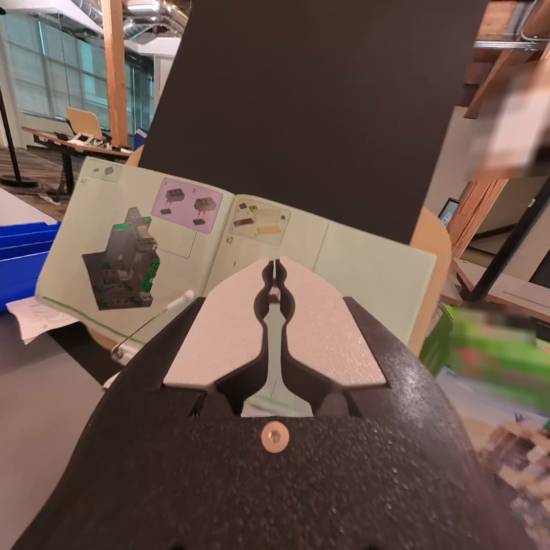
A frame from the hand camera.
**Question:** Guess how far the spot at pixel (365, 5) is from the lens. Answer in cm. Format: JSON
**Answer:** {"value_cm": 21.8}

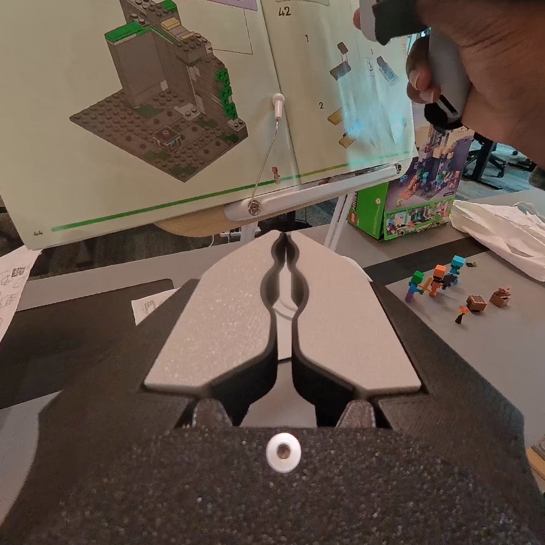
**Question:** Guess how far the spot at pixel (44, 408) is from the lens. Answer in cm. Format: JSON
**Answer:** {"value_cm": 26.5}

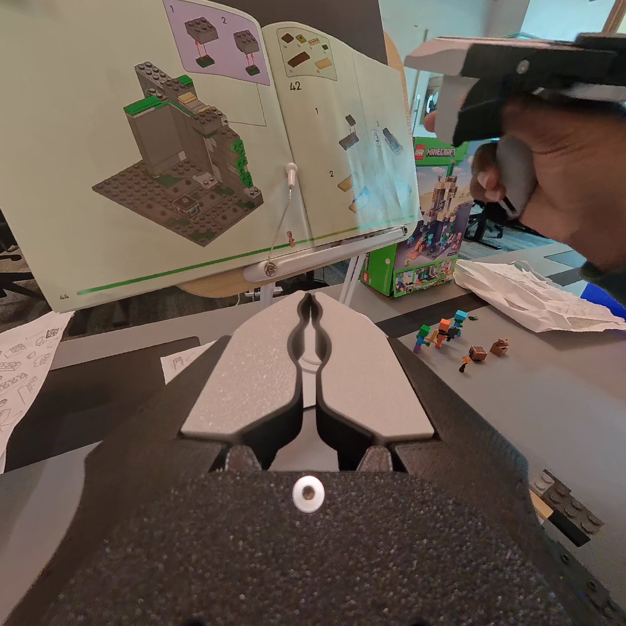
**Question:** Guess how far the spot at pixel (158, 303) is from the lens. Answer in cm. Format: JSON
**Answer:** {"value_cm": 174.7}

